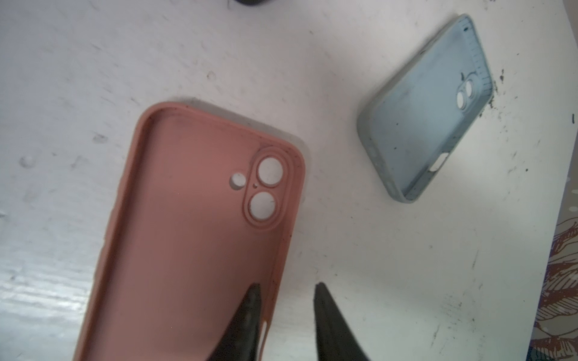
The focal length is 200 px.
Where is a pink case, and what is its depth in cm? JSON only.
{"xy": [193, 234], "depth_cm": 9.5}
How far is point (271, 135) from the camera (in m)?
0.101
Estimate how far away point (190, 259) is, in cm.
9.5
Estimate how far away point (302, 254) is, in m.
0.121
